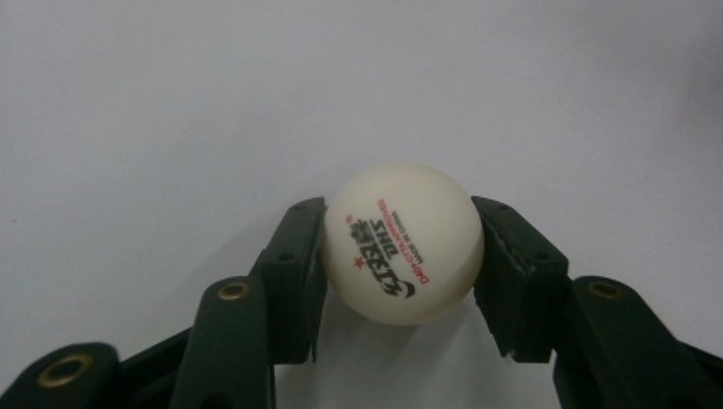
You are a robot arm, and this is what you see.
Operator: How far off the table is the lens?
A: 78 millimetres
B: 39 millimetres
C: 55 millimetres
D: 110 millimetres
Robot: D
